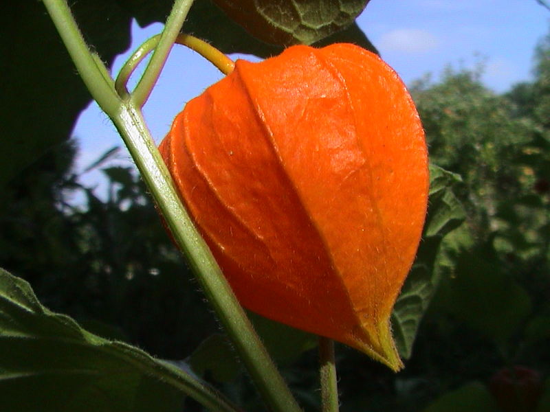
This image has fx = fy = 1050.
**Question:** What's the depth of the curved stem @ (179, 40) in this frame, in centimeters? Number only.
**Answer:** 16.9

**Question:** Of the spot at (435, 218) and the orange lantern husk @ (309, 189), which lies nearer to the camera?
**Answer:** orange lantern husk @ (309, 189)

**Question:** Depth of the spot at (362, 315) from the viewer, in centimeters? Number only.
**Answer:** 15.4

